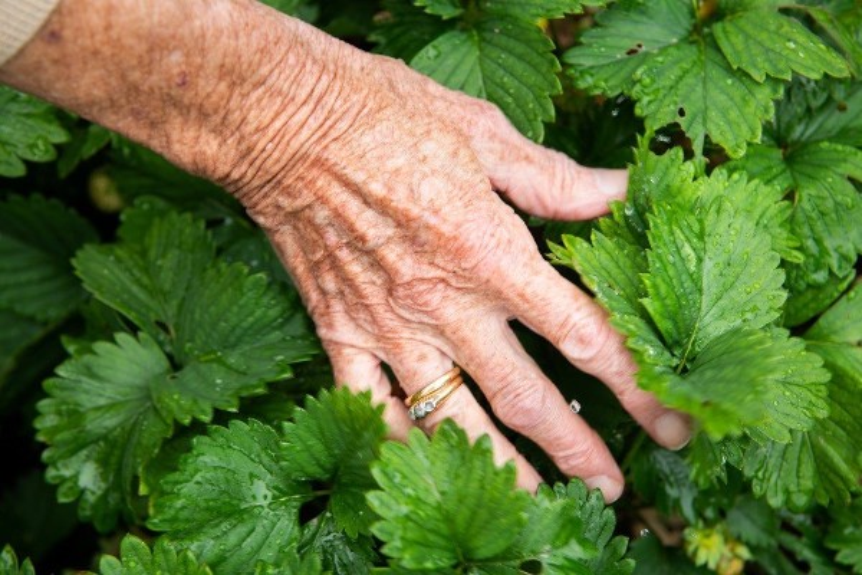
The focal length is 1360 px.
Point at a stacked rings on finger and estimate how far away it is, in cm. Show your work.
Position in the image: (433, 394)
Opposite edges: (408, 414), (460, 371)
Span in pixels = √((460 - 408)² + (414 - 371)²) = 67 px
Physical span ≈ 2.2 cm
Distance = focal length · physical span / span in pixels = 1360 · 2.2 / 67 = 44.7 cm
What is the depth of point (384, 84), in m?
0.446
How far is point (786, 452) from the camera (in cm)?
46.7
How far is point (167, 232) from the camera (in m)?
0.521
